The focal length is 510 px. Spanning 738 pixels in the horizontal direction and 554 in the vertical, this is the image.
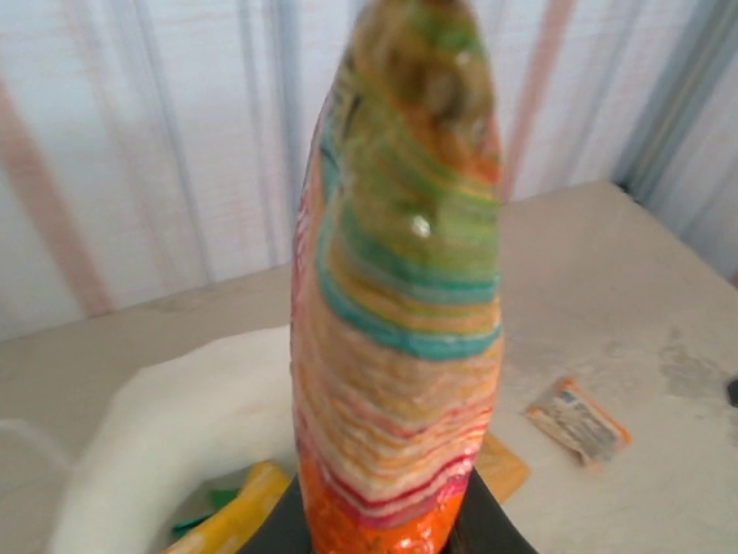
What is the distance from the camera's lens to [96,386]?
1.918 feet

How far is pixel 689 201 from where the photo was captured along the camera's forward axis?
0.85 m

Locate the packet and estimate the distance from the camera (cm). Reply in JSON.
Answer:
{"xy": [398, 291], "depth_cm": 5.6}

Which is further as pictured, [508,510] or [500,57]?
[500,57]

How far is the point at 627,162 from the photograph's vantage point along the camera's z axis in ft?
2.98

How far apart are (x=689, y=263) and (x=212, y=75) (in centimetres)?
74.1

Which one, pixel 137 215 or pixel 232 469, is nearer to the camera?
pixel 232 469

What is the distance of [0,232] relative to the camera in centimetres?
52.2

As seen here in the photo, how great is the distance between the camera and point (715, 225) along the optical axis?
2.694 ft

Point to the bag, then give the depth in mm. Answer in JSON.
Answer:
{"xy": [152, 447], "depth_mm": 354}

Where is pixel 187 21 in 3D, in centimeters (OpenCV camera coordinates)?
(-16.5, -23.2, 45.7)

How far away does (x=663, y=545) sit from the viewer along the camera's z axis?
0.50 meters

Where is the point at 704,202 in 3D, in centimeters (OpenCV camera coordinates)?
(56.3, -12.5, 82.6)

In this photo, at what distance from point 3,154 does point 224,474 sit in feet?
1.18

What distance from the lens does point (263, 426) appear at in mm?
430

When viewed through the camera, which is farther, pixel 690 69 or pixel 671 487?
pixel 690 69

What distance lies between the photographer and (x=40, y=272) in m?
0.57

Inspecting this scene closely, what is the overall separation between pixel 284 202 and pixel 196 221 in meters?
0.11

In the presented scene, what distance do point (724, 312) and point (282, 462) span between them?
654mm
